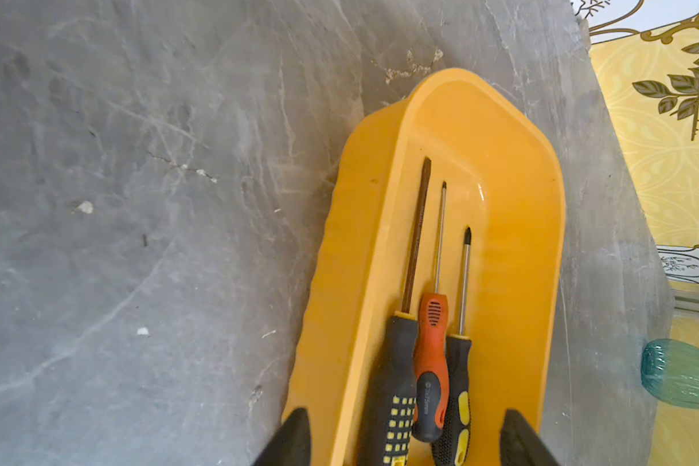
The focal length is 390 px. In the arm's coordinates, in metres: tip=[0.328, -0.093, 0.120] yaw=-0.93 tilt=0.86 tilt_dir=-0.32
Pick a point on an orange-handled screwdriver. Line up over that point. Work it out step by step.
Orange-handled screwdriver: pixel (429, 358)
Where the gripper would land: (228, 326)
Error right in the image ≈ 0.123 m
Error up in the image ≈ -0.041 m
Image right, in the arm's axes = (cos(yaw), sin(yaw)) = (cos(-0.93), sin(-0.93)) = (0.598, -0.802)
Image up, in the arm's axes = (-sin(yaw), cos(yaw)) = (0.802, 0.598)
Move = error right × image right + error up × image up = 0.123 × (0.598, -0.802) + (-0.041) × (0.802, 0.598) = (0.041, -0.123) m
New position = tip + move = (0.328, -0.093) + (0.041, -0.123) = (0.369, -0.216) m
Distance to move = √(0.041² + (-0.123)²) = 0.130 m
Lined up before the move (within 0.02 m)? 0.130 ≥ 0.02, so no
